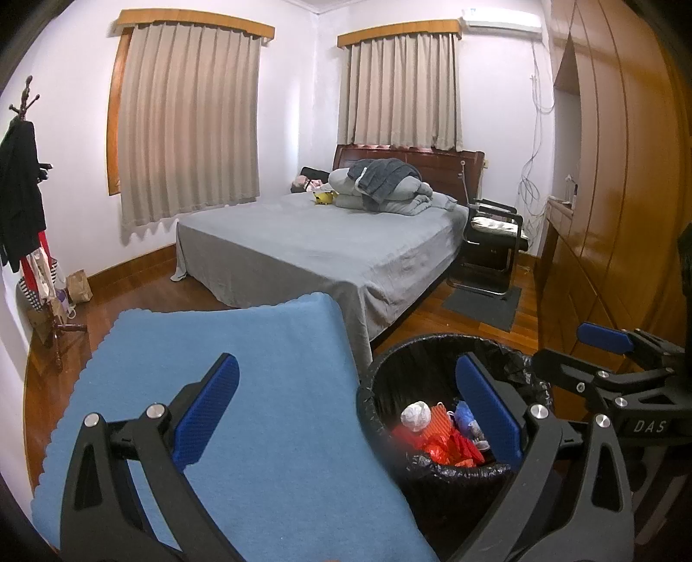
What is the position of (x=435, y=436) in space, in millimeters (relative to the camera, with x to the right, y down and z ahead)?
(159, 284, 414)

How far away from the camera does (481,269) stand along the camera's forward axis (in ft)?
6.840

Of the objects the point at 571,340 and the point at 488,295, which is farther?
the point at 488,295

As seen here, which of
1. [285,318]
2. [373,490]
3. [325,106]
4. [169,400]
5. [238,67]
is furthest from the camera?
[325,106]

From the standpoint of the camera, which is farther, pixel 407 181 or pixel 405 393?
pixel 407 181

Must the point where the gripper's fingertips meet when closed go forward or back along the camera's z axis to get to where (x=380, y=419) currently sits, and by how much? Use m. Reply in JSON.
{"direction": "forward", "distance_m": 0.204}

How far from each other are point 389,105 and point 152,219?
2714 mm

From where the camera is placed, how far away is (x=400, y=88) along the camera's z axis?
231.4 cm

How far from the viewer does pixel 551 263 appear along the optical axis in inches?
60.02

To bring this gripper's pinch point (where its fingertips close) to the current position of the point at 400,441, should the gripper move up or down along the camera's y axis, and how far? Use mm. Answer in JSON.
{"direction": "down", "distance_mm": 171}

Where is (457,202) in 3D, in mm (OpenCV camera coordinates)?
(1081, -812, 2418)

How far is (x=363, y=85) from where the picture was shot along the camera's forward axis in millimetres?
2513

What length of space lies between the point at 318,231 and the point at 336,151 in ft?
7.247

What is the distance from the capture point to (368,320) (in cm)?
103.2

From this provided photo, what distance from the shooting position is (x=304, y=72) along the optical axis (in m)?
2.724

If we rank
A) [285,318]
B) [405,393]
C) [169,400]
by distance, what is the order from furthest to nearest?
[285,318] → [405,393] → [169,400]

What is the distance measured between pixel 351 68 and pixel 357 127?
2.795ft

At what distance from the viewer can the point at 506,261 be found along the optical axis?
2044 mm

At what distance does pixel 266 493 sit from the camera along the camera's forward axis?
0.785 feet

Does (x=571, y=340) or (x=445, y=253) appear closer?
(x=571, y=340)

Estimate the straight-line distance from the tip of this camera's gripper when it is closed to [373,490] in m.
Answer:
0.254

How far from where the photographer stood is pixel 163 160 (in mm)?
1782

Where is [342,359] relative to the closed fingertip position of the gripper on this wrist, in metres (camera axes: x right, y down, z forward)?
(-0.012, 0.107, 0.351)

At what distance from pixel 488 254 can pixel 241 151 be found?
2.677 meters

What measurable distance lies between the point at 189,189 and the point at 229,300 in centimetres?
140.4

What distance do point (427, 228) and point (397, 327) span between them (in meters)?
0.621

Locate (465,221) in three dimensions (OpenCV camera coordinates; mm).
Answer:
(1024, -546, 2148)
